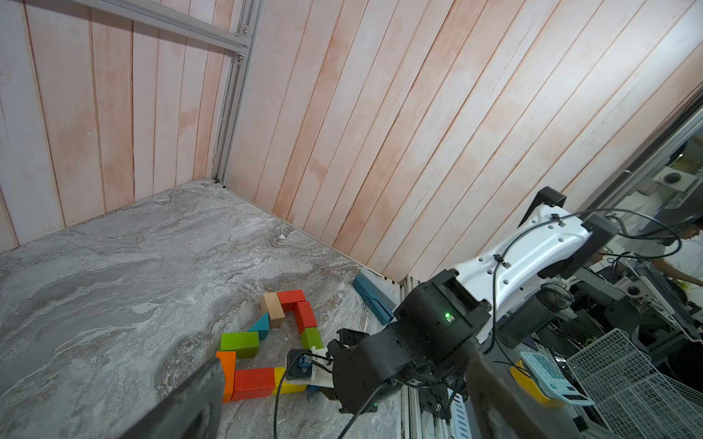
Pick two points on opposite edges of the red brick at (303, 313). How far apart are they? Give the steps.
Actual span ≈ 5.4 cm
Endpoints: (301, 301), (307, 327)
Span in the image = √((307 − 301)² + (327 − 301)²) = 27 px
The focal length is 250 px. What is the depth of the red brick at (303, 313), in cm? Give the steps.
Depth = focal length × actual span / span in the image = 250 × 5.4 / 27 = 50.0 cm
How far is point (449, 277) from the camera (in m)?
0.304
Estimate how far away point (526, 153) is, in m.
0.659
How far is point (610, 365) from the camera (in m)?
0.981
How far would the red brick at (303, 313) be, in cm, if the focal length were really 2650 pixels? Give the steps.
Depth = focal length × actual span / span in the image = 2650 × 5.4 / 27 = 530.0 cm
